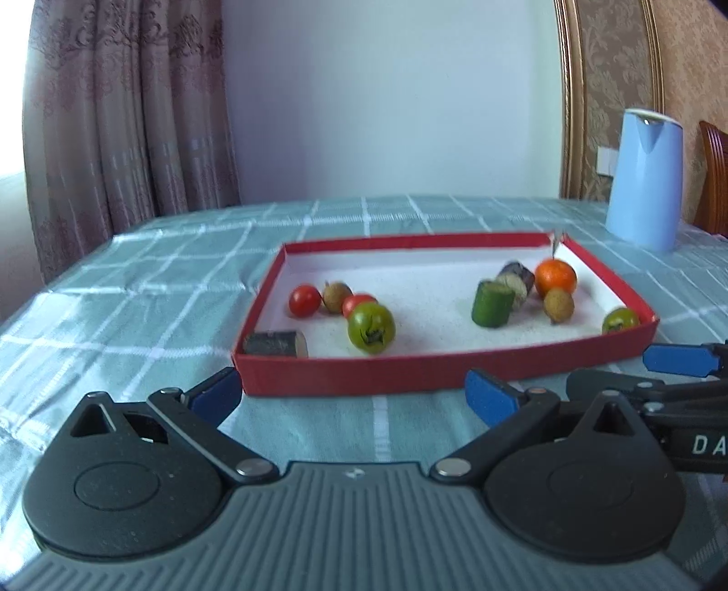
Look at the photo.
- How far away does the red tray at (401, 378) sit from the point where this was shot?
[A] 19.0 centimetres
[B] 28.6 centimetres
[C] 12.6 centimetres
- [A]
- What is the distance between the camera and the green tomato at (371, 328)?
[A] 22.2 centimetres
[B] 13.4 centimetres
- [A]
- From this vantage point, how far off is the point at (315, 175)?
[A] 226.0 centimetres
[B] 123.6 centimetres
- [B]
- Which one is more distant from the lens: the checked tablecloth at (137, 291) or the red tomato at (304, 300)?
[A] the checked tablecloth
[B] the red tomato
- [A]
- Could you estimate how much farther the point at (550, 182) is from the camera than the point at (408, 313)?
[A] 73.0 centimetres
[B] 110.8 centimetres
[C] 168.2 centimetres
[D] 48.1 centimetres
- [A]
